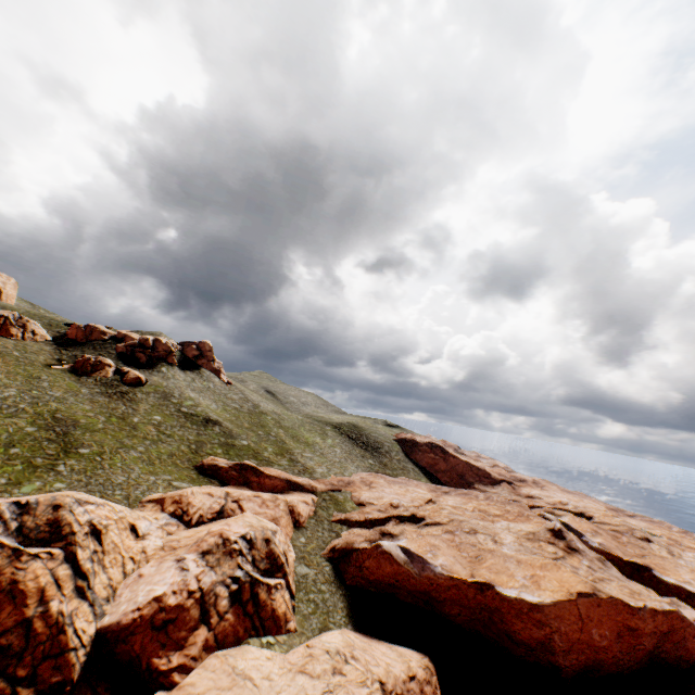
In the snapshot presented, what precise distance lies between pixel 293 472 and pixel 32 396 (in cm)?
3895

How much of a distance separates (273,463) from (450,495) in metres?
33.4

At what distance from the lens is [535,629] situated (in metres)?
33.0

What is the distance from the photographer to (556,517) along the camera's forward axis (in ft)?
200

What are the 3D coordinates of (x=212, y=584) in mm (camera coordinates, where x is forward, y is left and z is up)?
(26844, 10444, -18329)

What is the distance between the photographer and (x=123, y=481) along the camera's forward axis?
40031 millimetres

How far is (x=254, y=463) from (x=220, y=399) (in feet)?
76.5

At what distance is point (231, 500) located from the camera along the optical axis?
4150 centimetres

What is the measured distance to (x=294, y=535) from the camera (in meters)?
42.9

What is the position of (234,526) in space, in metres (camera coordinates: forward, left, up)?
(33.31, 10.88, -17.12)

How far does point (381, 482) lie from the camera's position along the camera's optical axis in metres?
62.8

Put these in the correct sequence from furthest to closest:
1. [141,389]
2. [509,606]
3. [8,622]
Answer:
[141,389] → [509,606] → [8,622]

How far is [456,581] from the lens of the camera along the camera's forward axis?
3484cm

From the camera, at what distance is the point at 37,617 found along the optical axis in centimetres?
2150

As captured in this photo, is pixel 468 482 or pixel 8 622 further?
pixel 468 482

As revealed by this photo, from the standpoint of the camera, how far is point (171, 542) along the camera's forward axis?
3256 cm

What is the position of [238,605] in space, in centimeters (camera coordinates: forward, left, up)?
(2725, 856, -2022)

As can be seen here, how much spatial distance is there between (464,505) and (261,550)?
41.6m

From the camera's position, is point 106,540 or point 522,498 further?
point 522,498

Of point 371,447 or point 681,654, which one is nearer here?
point 681,654

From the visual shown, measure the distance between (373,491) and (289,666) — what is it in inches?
1369

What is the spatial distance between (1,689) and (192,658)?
32.6 ft

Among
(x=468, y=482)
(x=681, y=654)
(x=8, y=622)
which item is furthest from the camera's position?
(x=468, y=482)
